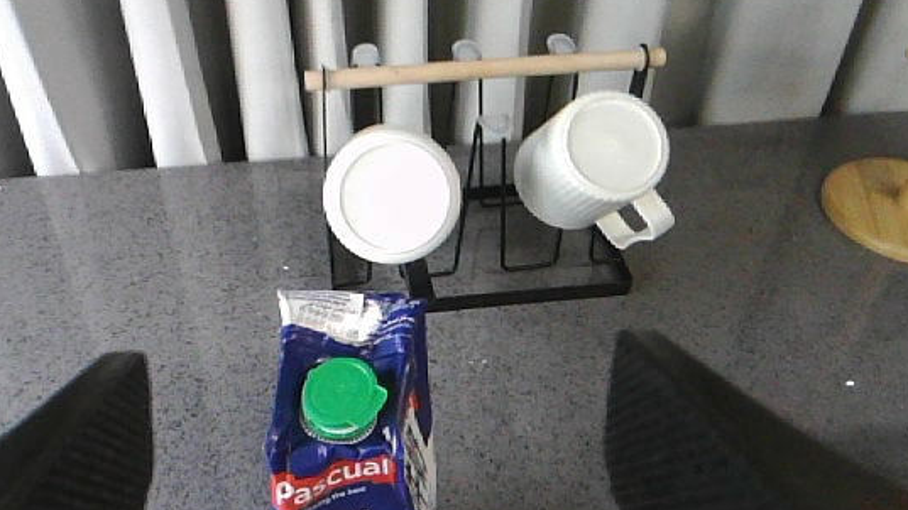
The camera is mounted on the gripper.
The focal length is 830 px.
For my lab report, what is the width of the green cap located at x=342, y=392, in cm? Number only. 3.4
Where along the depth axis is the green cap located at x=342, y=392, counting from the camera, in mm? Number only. 333
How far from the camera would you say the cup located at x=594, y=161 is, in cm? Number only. 54.1
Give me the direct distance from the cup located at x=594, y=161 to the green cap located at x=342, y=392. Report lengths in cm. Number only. 27.4
